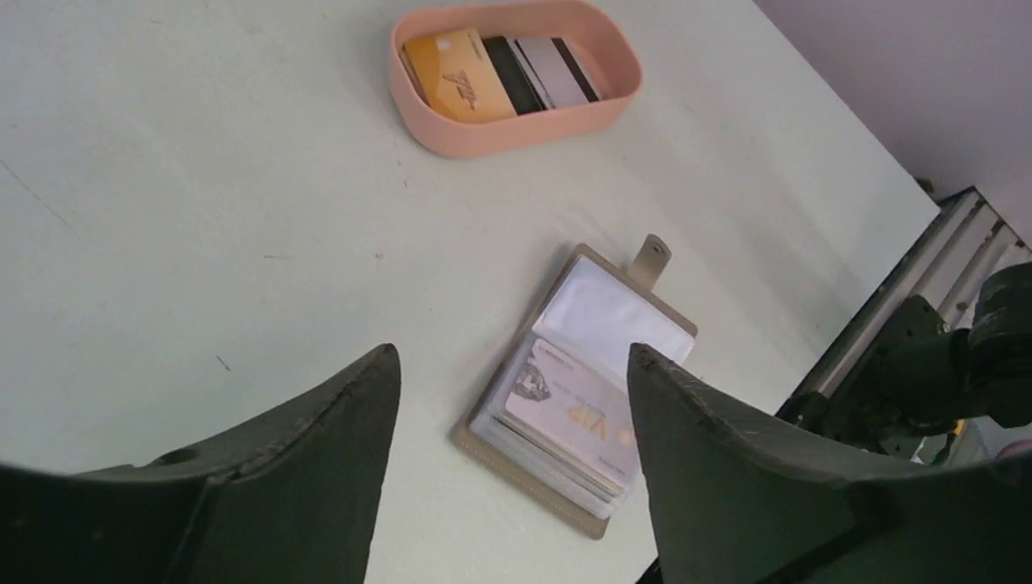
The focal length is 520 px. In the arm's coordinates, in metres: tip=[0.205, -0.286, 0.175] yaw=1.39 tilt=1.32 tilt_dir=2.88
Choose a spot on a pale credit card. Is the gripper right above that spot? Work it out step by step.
Pale credit card: at (560, 400)
Going straight down, the gripper lands at: (421, 442)
Error right in the image ≈ 0.076 m
Error up in the image ≈ 0.024 m
Image right, in the arm's axes = (cos(yaw), sin(yaw)) = (cos(1.39), sin(1.39)) = (0.180, 0.984)
Image up, in the arm's axes = (-sin(yaw), cos(yaw)) = (-0.984, 0.180)
Move = error right × image right + error up × image up = 0.076 × (0.180, 0.984) + 0.024 × (-0.984, 0.180) = (-0.010, 0.079) m
Target = tip + move = (0.205, -0.286) + (-0.010, 0.079) = (0.195, -0.207) m
Length of the move = √((-0.010)² + 0.079²) = 0.080 m
Lined up (within 0.02 m)? 0.080 ≥ 0.02, so no
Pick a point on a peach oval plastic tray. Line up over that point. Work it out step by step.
Peach oval plastic tray: at (604, 63)
Going straight down, the gripper lands at: (421, 442)
Error right in the image ≈ 0.127 m
Error up in the image ≈ 0.313 m
Image right, in the arm's axes = (cos(yaw), sin(yaw)) = (cos(1.39), sin(1.39)) = (0.180, 0.984)
Image up, in the arm's axes = (-sin(yaw), cos(yaw)) = (-0.984, 0.180)
Move = error right × image right + error up × image up = 0.127 × (0.180, 0.984) + 0.313 × (-0.984, 0.180) = (-0.285, 0.181) m
Target = tip + move = (0.205, -0.286) + (-0.285, 0.181) = (-0.080, -0.105) m
Length of the move = √((-0.285)² + 0.181²) = 0.338 m
Lined up already (within 0.02 m)? 0.338 ≥ 0.02, so no
